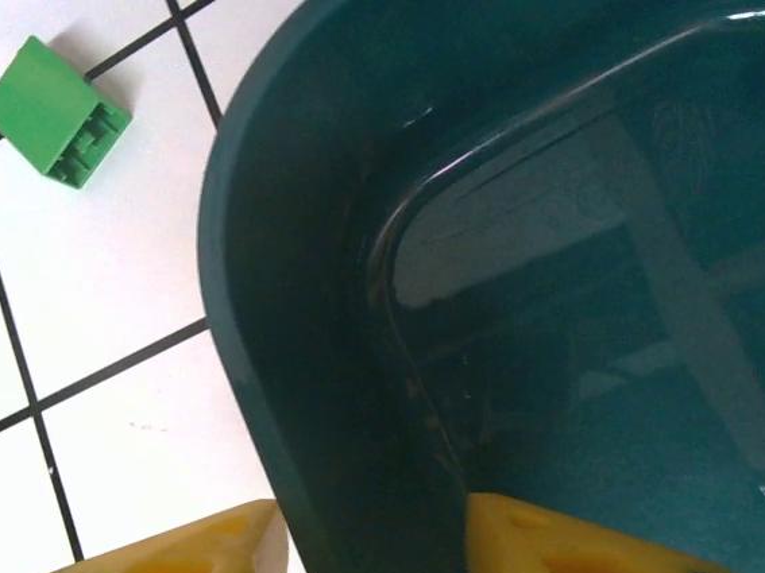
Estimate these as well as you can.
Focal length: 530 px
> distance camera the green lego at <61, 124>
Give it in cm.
Around 16.8 centimeters.
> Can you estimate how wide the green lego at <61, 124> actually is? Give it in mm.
Close to 41 millimeters.
